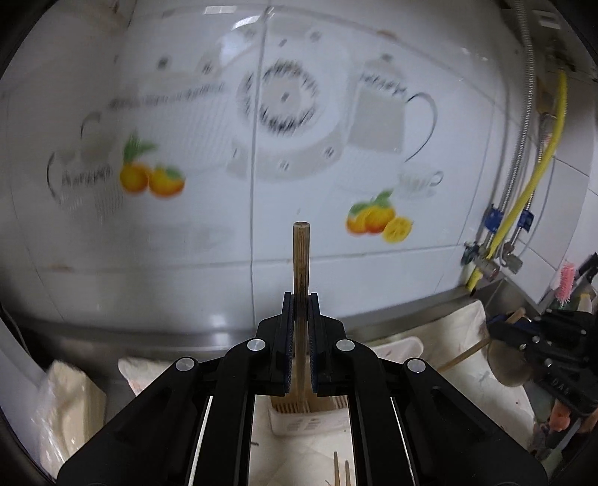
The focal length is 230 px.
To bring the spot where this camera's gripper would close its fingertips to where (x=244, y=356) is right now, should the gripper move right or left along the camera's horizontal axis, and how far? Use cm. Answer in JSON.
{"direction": "left", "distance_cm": 2.0}

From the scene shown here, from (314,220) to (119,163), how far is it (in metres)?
0.198

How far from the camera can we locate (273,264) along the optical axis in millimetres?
247

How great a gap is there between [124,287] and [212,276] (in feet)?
0.380

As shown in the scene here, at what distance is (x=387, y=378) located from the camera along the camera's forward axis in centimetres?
6.6

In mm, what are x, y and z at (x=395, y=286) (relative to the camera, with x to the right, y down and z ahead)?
(145, 69, 329)

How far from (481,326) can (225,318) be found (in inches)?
23.18

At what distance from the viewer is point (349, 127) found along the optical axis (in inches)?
7.50

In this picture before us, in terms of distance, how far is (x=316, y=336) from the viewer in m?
0.085

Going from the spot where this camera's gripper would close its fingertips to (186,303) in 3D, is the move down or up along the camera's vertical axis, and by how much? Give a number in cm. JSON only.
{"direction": "down", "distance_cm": 3.8}

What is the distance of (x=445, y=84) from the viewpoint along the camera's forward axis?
182 mm

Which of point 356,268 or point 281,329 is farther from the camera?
point 356,268

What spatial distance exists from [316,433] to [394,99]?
0.417 meters

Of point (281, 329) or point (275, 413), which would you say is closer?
point (281, 329)

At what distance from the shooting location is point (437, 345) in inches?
15.27

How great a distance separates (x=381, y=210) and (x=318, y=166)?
9.3cm

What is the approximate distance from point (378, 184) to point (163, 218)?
218 mm

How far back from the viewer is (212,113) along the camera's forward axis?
15.5cm

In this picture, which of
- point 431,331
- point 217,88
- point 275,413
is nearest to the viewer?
point 217,88

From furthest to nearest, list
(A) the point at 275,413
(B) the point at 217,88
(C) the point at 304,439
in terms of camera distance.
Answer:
1. (C) the point at 304,439
2. (A) the point at 275,413
3. (B) the point at 217,88

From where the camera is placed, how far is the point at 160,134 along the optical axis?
149 millimetres

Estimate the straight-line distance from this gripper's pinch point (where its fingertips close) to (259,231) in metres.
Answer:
0.110

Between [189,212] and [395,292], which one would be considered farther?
[395,292]

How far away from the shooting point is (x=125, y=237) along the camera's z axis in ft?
0.596

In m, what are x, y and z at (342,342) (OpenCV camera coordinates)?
(0.015, 0.037, 0.078)

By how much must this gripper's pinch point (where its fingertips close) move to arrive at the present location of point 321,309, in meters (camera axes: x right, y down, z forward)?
(0.027, 0.058, 0.175)

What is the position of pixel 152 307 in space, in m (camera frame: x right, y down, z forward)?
(-0.183, 0.081, 0.232)
